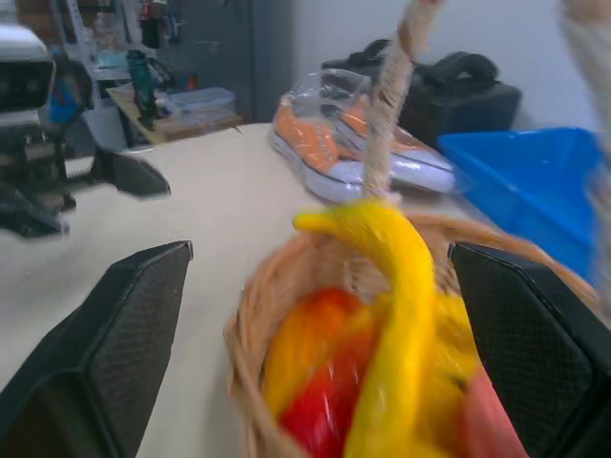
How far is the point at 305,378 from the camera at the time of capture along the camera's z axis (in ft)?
0.624

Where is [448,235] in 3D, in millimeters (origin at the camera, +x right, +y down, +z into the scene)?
(108, 5, 277)

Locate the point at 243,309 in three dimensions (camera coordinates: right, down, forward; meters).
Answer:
(-0.031, 0.043, 0.203)

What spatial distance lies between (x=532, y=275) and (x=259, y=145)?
0.585 m

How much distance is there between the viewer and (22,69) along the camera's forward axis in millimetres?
206

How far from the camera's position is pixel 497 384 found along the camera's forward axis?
0.079 m

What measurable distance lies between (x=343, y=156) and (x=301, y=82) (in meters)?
0.220

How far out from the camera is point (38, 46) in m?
0.212

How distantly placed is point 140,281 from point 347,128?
1.659ft

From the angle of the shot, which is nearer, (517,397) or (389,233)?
(517,397)

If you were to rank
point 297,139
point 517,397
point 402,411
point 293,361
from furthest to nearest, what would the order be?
point 297,139 → point 293,361 → point 402,411 → point 517,397

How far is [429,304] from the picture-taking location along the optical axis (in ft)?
0.537

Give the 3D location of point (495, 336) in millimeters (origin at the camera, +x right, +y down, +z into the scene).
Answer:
(41, 23, 80)

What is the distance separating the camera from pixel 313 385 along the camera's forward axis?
183 mm

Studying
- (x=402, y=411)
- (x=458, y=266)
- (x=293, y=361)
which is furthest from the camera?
(x=293, y=361)

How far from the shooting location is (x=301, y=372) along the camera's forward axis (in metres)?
0.195

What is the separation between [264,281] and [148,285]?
147 mm

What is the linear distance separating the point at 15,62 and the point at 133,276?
20.7cm

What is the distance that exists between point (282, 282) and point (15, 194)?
0.528 ft

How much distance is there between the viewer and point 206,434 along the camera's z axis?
8.53 inches

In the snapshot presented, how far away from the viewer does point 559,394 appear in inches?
2.39

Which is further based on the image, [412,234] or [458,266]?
[412,234]

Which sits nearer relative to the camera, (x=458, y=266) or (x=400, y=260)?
(x=458, y=266)
